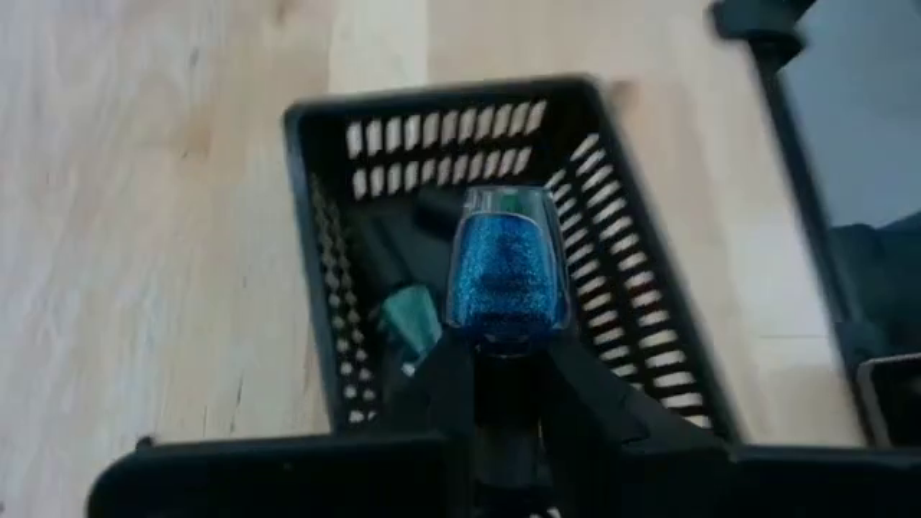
Going by the image alone, is the blue glitter nail polish bottle on the right or the left of the black slotted basket @ (324, 259)?
right
Check this for me: is the blue glitter nail polish bottle narrower than 2.2 inches? Return a boolean.
true
The blue glitter nail polish bottle stays put while the black slotted basket @ (324, 259) is moved to it. Is that move closer to the camera or farther from the camera?
closer
